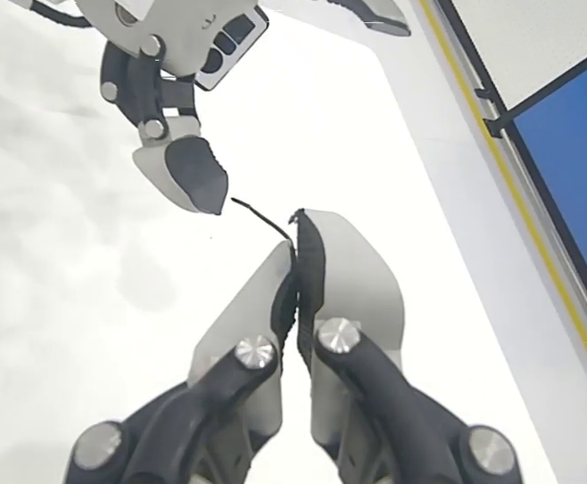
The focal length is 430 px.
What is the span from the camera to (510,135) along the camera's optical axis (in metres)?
2.37

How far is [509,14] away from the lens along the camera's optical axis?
2293 millimetres

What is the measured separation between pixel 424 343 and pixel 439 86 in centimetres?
213.0

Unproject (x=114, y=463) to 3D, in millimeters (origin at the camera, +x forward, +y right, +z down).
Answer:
(67, -30, 37)

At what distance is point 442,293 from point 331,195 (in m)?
0.20

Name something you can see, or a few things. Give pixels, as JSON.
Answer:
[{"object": "thin black zip tie", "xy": [263, 217]}]

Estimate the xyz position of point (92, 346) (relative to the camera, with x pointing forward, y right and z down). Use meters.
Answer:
(0.282, -0.139, 0.073)

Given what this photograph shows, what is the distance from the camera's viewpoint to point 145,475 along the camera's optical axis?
64 millimetres

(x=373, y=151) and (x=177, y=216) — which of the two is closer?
(x=177, y=216)

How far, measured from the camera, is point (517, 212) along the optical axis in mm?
2137

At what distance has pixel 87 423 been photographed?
26.3 cm

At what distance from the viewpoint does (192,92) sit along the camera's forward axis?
0.19m

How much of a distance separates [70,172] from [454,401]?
1.498ft

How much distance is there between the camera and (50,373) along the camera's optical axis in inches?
10.31

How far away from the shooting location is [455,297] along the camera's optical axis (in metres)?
0.54

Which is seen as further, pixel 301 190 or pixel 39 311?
pixel 301 190

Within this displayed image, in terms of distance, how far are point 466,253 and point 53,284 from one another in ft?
5.75

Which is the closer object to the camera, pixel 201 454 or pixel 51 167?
pixel 201 454
